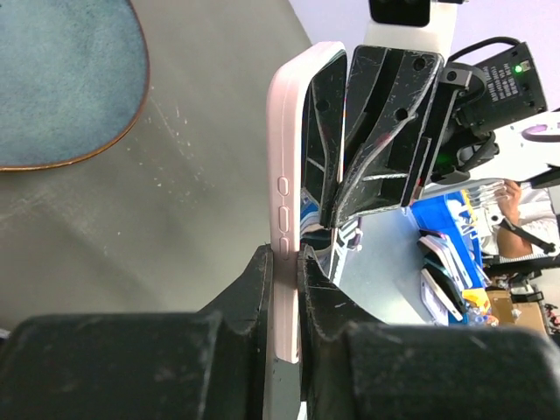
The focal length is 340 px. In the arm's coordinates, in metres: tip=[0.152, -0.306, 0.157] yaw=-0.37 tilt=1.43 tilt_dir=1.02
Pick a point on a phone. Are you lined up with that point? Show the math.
Phone: at (289, 91)
Where the gripper would land if it went straight down: (121, 299)
Error right in the picture ≈ -0.052 m, after correcting for the viewing angle (in raw pixels, the point is right of the landing spot)
Error up in the picture ≈ 0.026 m
Picture right, in the arm's axes = (cos(yaw), sin(yaw)) = (cos(-0.37), sin(-0.37)) = (0.932, -0.362)
Picture up, in the arm's axes = (-sin(yaw), cos(yaw)) = (0.362, 0.932)
Move = error right × picture right + error up × picture up = -0.052 × (0.932, -0.362) + 0.026 × (0.362, 0.932) = (-0.039, 0.043) m
Goal = tip + move = (0.152, -0.306) + (-0.039, 0.043) = (0.113, -0.263) m
Distance to move = √((-0.039)² + 0.043²) = 0.058 m
Lined up (within 0.02 m)? 0.058 ≥ 0.02, so no
